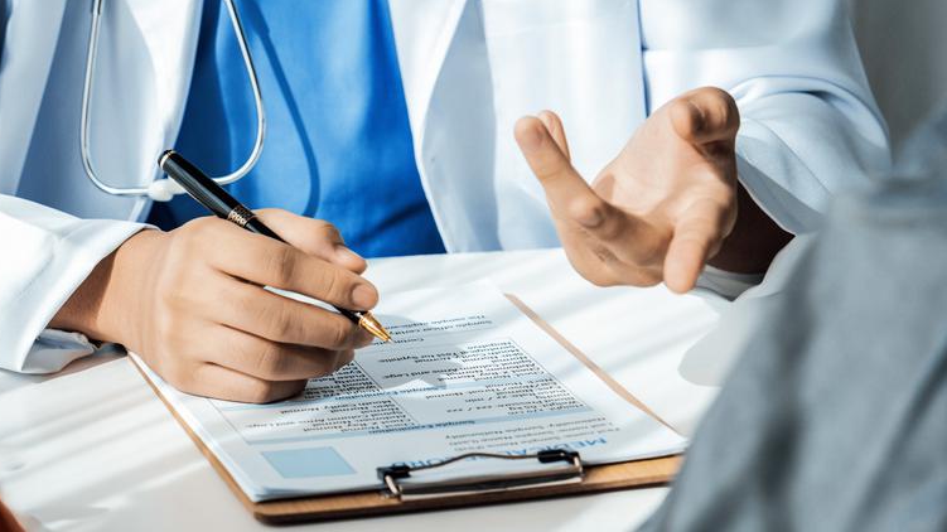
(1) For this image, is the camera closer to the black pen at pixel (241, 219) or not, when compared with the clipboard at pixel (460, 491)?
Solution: No
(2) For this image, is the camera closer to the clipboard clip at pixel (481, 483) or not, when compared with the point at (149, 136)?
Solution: Yes
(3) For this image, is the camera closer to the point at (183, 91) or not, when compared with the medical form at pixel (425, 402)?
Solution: No
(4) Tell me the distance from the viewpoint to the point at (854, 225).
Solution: Close to 51.2 centimetres.
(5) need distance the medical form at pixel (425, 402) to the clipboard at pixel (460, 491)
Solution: roughly 9.3 centimetres
